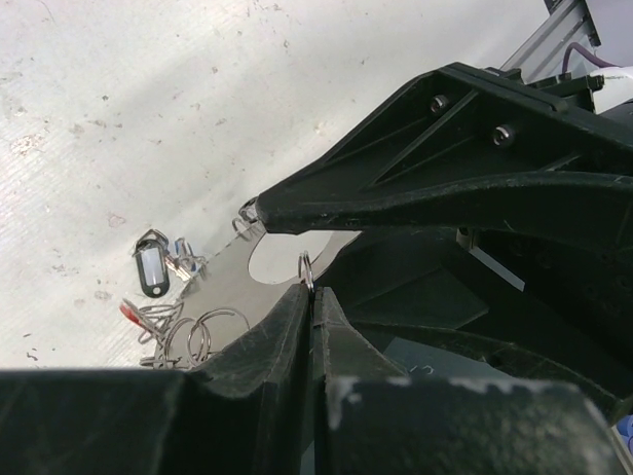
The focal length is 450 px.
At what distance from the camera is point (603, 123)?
0.115 m

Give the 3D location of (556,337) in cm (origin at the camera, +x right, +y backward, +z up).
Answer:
(7.7, -14.0, -3.2)

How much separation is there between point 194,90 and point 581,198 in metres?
0.347

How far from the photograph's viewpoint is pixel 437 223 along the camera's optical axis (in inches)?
4.90

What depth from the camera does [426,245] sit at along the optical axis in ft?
0.582

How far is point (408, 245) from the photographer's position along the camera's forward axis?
17.9 centimetres

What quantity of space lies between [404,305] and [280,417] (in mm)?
92

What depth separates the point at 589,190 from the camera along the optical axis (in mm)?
99

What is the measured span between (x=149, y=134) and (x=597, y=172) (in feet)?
1.098

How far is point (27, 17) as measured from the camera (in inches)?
12.75

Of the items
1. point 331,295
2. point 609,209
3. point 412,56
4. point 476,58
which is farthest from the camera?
point 476,58

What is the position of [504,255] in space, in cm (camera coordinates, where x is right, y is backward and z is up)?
(6.7, -15.7, -0.6)

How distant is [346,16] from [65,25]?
26.2 centimetres

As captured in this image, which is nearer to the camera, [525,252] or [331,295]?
[331,295]

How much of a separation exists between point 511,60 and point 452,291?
1.798 ft

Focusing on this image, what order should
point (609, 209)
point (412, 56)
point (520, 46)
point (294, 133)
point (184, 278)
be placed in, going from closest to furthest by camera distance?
point (609, 209), point (184, 278), point (294, 133), point (412, 56), point (520, 46)

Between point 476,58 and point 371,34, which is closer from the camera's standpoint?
point 371,34

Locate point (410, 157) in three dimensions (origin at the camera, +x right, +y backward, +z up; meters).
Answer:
(0.030, -0.139, 0.025)

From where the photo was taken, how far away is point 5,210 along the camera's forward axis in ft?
1.043

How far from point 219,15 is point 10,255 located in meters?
0.257

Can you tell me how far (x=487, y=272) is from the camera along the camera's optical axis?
0.531 ft

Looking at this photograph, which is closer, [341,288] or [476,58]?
[341,288]

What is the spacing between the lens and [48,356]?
13.04 inches
